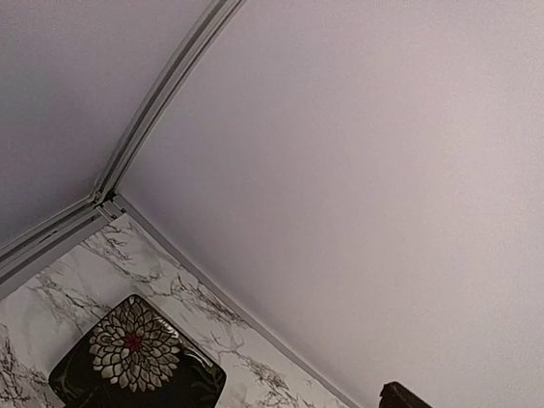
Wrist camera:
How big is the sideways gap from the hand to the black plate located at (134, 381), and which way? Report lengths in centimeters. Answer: 14.0 to the left
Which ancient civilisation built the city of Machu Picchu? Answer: The Inca civilisation
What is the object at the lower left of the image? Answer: A dark plate with a flower design
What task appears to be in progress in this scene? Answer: No clear task is evident, although the gripper may be about to approach the plate.
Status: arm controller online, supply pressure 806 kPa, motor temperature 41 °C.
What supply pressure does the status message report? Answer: 806 kPa
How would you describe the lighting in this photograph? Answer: Dim and uneven
